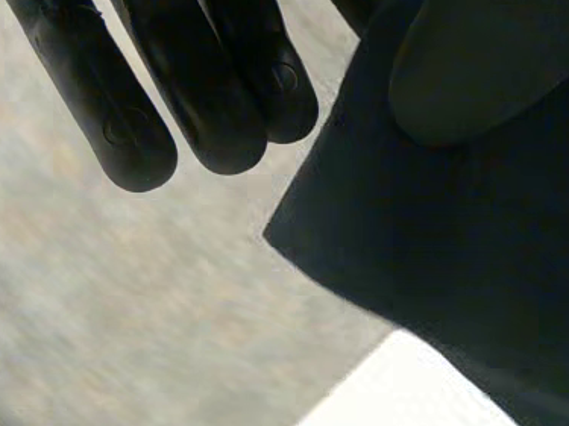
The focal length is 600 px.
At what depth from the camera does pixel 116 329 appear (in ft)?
2.393

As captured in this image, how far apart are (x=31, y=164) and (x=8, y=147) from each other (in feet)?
0.103

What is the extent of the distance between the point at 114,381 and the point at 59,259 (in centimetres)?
16.1

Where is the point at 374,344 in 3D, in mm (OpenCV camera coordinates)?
(116, 169, 776)

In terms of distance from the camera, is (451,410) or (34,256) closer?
(451,410)

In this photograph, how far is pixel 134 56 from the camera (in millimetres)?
701

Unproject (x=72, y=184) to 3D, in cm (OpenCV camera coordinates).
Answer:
(-24.9, -3.5, 70.4)

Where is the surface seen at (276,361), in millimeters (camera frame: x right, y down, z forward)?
(-9, 186, 762)

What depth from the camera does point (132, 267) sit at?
0.724 metres

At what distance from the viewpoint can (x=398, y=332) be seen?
0.767 meters

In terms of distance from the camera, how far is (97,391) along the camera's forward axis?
73.4 centimetres

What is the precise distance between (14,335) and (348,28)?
547 mm

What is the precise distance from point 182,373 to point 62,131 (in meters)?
0.326

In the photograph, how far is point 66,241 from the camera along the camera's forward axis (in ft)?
2.330

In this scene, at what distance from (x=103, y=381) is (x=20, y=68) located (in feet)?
1.256

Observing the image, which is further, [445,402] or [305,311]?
[305,311]

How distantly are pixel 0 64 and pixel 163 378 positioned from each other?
0.418m

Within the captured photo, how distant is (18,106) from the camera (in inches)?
27.05

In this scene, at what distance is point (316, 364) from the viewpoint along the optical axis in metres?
0.769

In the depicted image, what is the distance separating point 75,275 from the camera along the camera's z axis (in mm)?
716

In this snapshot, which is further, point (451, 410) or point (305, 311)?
point (305, 311)
